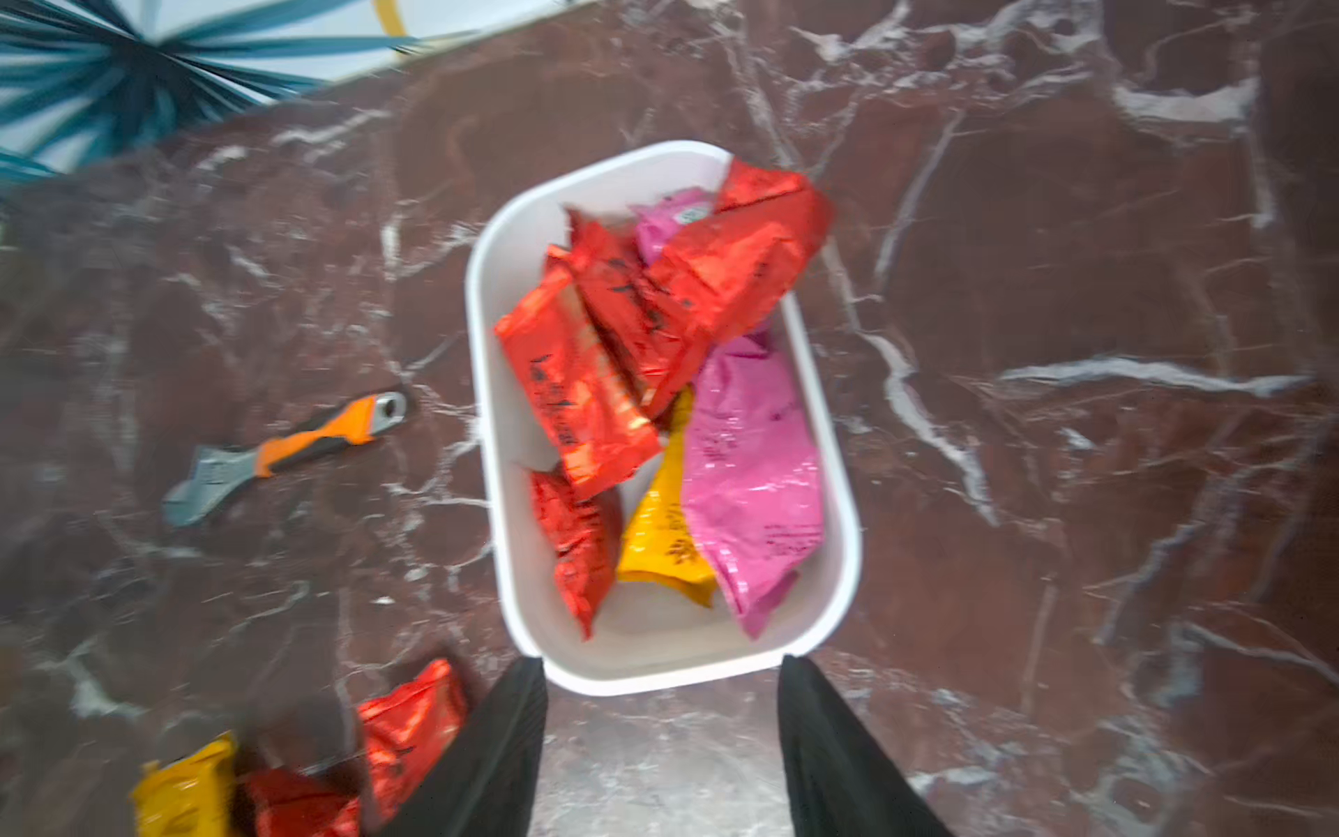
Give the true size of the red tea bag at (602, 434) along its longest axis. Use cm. 10.7 centimeters
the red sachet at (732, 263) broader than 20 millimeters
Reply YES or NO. YES
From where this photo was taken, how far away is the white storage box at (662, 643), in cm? 24.1 centimeters
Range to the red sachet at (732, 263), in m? 0.198 meters
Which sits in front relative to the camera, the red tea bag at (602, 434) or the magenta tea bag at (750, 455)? the magenta tea bag
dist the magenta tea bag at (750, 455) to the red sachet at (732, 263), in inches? 3.0 inches
